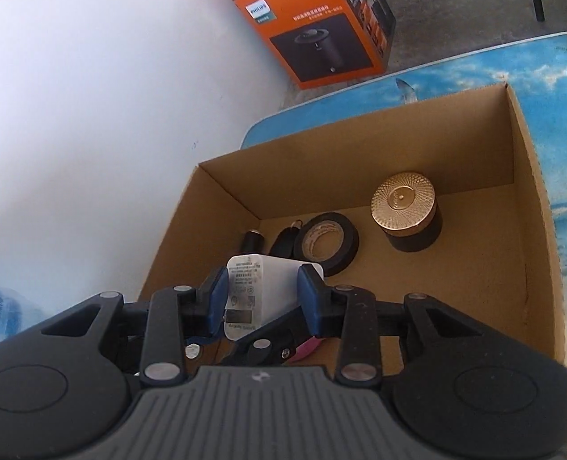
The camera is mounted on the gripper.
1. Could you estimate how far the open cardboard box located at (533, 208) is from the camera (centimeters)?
It's about 16.4cm away.
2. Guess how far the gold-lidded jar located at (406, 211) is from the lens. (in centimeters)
Roughly 26.6cm.
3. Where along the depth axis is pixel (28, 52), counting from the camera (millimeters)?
Depth: 605mm.
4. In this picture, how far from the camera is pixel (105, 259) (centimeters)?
Its depth is about 83.5cm.
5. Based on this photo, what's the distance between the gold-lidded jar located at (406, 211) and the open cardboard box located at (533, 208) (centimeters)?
Just about 11.5cm.
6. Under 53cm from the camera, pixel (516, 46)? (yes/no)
yes
